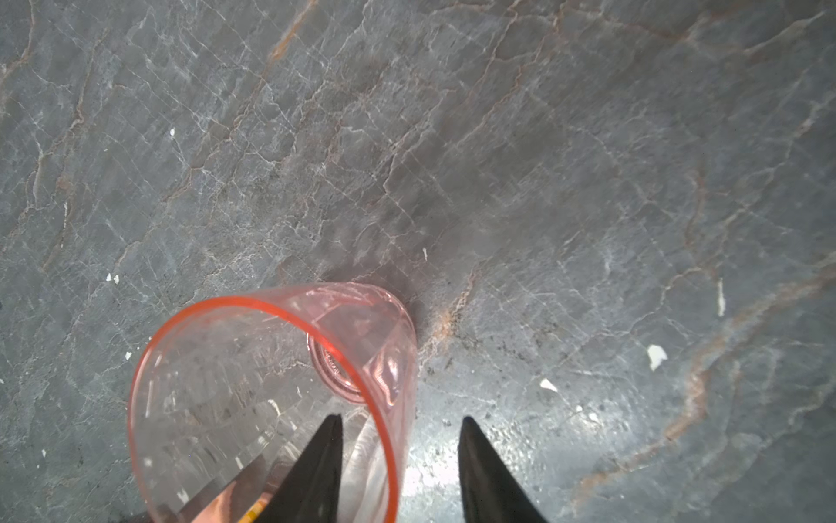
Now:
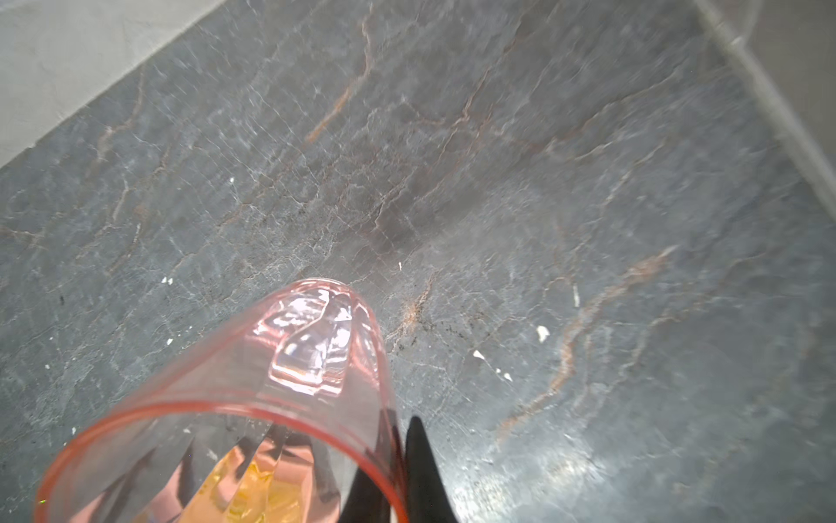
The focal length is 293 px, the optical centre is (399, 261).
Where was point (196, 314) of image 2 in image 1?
[154, 322]
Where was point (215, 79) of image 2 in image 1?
out of view
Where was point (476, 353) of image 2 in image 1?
[544, 383]
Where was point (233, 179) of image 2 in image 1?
[173, 131]
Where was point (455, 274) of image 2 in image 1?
[512, 266]
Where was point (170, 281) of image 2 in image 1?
[116, 279]
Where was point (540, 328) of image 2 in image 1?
[652, 349]
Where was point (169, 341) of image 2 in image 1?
[127, 356]
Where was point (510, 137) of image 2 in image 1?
[617, 21]
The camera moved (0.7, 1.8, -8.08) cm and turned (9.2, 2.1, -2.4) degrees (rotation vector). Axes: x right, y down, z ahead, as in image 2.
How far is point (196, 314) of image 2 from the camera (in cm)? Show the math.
Match in image 1: (154, 322)
Lens distortion: small
Without the rotation = (154, 322) rotated by (-9.2, -2.1, 2.4) degrees = (119, 365)
Shift in x = 119 - 196 = -77 px
Pixels from centre = 119 - 399 = -280 px
Depth = (focal length × move right - pixels from centre × move ahead) / shift = (293 × 0.7 - (-280) × (-8.08)) / (-77) = (205.1 - 2262.4) / (-77) = -2057.3 / (-77) = 26.7 cm
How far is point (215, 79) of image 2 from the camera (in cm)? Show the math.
Match in image 1: out of view, so can't triangulate
Estimated depth ≈ 28.3 cm
